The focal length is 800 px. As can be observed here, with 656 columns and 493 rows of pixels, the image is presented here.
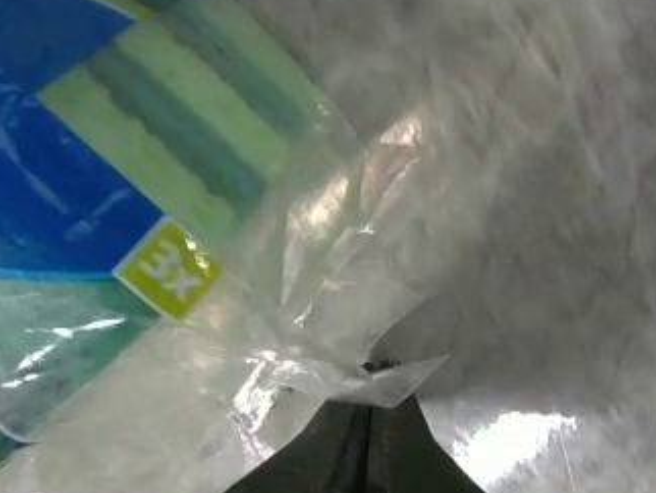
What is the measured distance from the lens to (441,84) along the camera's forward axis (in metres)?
0.129

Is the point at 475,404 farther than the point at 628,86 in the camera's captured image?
Yes

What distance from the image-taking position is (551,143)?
0.413 ft

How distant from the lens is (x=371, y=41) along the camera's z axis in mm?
130

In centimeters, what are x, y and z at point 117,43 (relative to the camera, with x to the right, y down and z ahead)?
(-3.0, -2.9, 11.9)

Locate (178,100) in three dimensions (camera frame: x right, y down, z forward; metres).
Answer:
(-0.022, -0.022, 0.123)

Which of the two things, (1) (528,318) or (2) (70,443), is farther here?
(2) (70,443)

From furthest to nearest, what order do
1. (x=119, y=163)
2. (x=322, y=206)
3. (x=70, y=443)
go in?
(x=70, y=443)
(x=322, y=206)
(x=119, y=163)

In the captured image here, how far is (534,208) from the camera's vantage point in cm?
13.0

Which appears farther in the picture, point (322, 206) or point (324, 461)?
point (322, 206)

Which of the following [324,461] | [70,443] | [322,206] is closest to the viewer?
[324,461]

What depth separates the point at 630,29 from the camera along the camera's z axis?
4.60 inches

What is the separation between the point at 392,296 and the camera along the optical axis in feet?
0.473

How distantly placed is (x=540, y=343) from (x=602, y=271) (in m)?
0.017

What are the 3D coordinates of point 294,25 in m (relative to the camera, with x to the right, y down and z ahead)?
(-0.005, -0.036, 0.133)

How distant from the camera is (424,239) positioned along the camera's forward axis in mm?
138

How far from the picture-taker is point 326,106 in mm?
136

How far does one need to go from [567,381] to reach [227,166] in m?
0.070

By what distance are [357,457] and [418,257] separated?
47 millimetres

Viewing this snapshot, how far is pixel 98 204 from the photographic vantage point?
0.118 meters

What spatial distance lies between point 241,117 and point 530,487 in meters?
0.087
